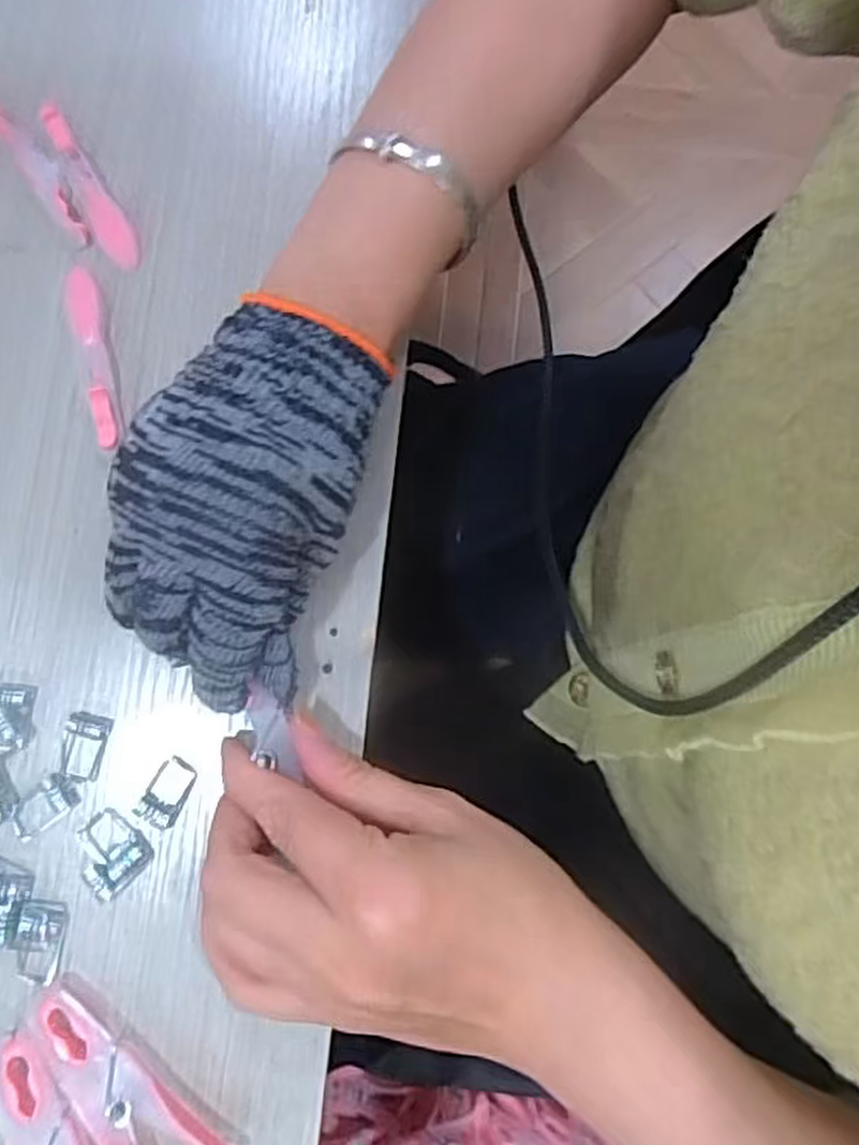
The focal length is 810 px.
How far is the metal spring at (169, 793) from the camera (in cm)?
28.3
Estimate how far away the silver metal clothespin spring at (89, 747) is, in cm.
28.7
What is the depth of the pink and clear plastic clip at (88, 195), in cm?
32.3
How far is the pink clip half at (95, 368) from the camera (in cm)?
31.1
